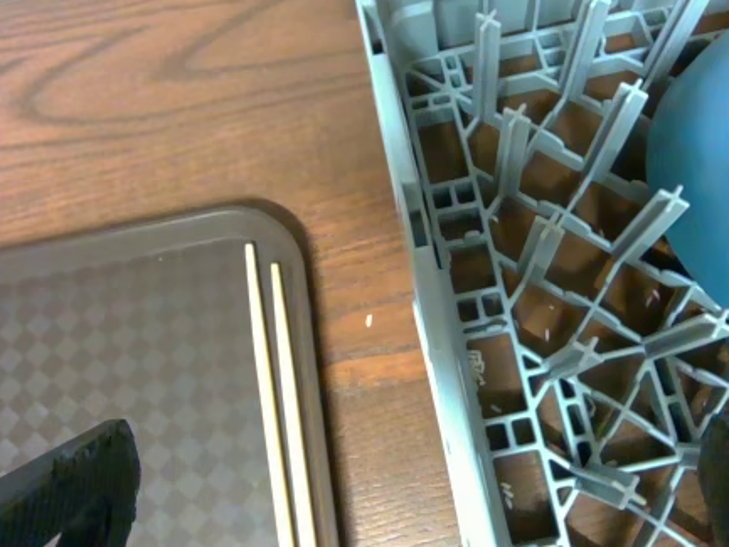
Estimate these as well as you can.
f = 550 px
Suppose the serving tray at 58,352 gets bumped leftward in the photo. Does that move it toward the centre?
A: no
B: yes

A

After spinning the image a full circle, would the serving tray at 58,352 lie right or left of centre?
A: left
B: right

A

